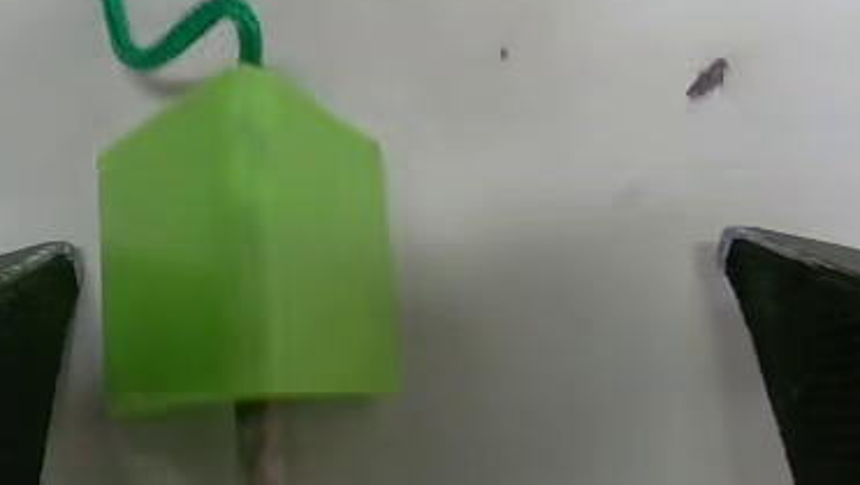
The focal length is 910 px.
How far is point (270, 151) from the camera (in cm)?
8.6
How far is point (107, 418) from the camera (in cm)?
9.8
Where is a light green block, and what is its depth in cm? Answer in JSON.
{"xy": [246, 274], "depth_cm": 8.1}
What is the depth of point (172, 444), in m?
0.097
